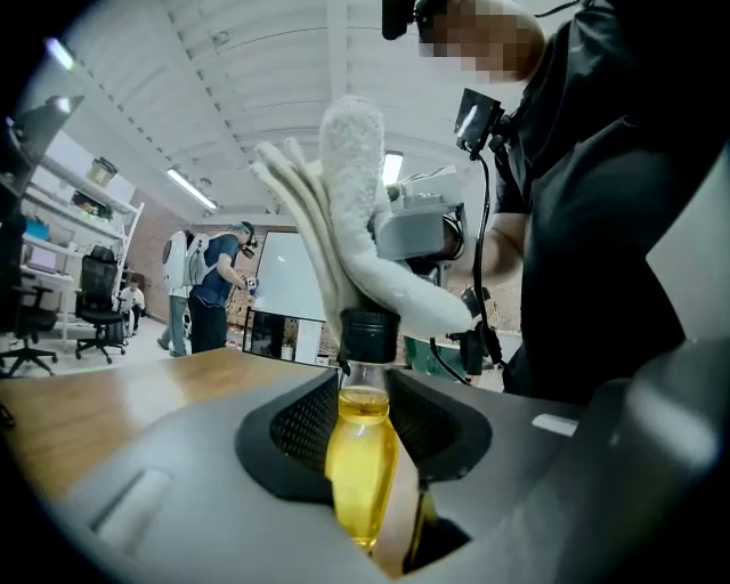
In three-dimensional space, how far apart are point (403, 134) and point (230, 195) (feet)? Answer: 11.0
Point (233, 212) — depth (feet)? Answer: 10.2
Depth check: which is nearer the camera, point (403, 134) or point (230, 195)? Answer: point (403, 134)
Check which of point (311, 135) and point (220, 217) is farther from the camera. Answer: point (220, 217)
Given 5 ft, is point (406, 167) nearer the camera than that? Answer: nope
